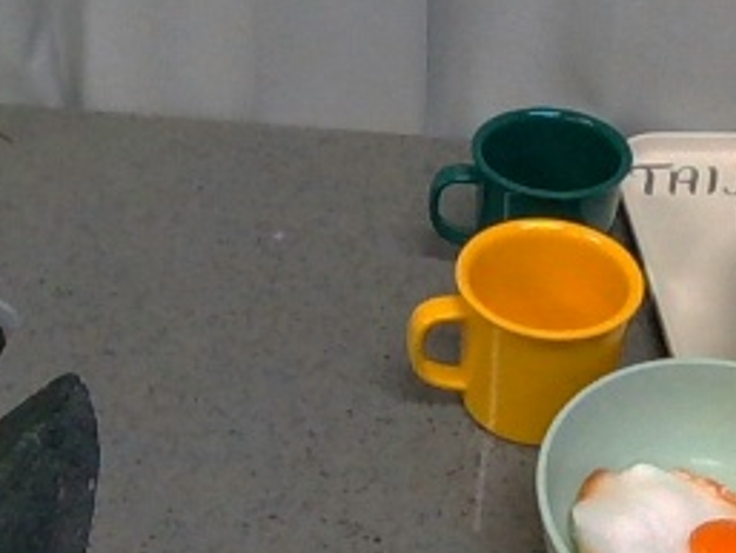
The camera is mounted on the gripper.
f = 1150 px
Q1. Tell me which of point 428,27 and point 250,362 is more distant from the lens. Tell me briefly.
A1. Between point 428,27 and point 250,362, the more distant from the lens is point 428,27.

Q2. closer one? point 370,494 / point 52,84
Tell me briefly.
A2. Between point 370,494 and point 52,84, the lens is nearest to point 370,494.

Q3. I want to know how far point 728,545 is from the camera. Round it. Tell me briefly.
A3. The camera sees point 728,545 at a depth of 16 inches.

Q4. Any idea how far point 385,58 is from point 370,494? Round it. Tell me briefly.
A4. The direct distance between point 385,58 and point 370,494 works out to 11 inches.

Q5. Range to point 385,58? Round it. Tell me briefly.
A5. From where the picture was taken, point 385,58 is about 26 inches away.

